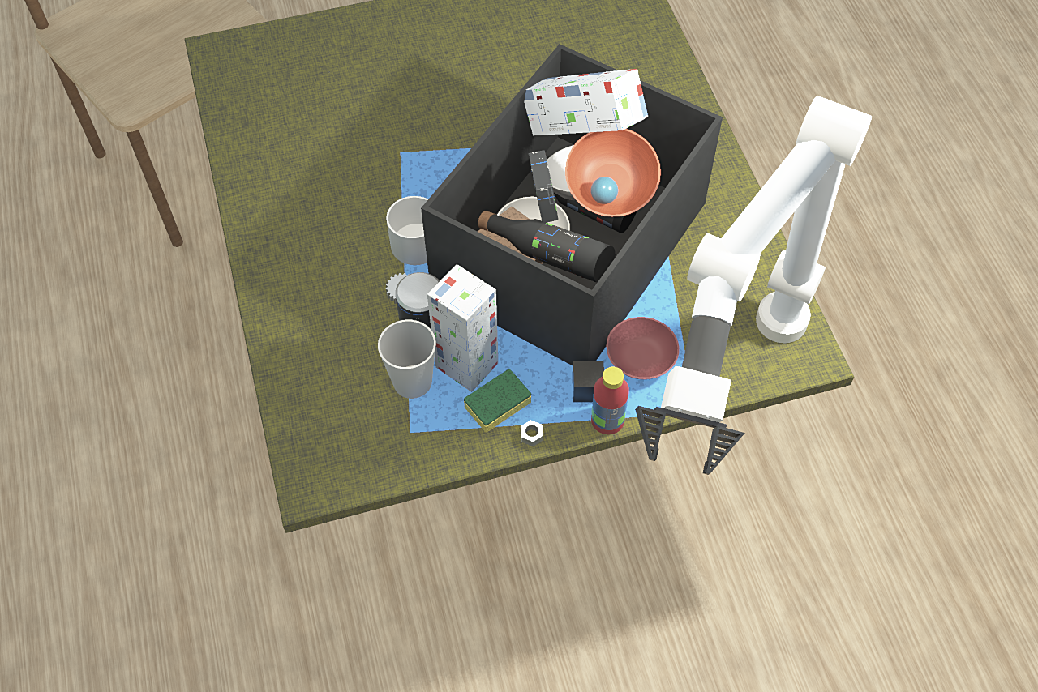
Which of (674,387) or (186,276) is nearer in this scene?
(674,387)

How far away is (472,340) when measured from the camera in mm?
1809

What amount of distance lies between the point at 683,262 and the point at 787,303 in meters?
0.22

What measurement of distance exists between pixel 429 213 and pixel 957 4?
2337mm

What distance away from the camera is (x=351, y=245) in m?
2.08

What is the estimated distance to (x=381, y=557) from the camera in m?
2.67

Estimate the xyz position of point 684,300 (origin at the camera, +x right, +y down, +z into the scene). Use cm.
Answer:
(27.2, -7.5, 201.7)

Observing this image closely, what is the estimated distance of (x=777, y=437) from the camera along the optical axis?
2.81 metres

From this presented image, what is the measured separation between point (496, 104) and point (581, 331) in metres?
0.59

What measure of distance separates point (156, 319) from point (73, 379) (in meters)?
0.24

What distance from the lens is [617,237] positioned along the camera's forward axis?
2.08 m

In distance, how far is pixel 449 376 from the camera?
193.9 cm

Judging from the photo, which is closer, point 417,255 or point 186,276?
point 417,255

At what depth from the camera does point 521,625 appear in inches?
101.77

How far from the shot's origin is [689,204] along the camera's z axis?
6.625 feet

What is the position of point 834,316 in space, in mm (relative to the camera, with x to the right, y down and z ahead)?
(765, -72, 2986)

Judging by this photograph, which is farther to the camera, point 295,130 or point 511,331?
point 295,130
